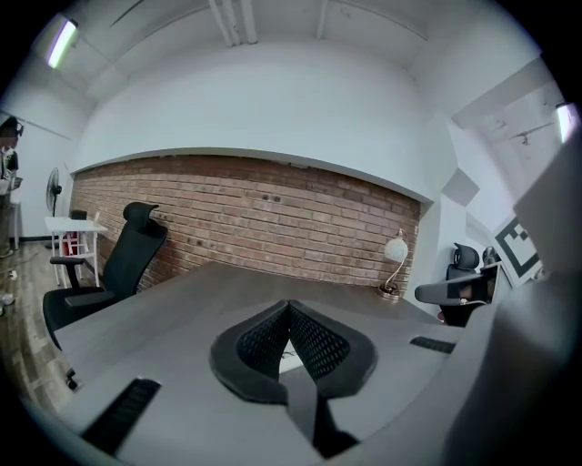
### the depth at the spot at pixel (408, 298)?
Around 0.766 meters.

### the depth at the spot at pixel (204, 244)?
Around 0.821 meters.

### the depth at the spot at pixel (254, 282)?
Around 0.635 meters.

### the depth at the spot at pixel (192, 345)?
Around 0.214 meters.

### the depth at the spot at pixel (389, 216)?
Around 0.801 meters.

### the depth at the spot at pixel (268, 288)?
Around 0.599 meters.

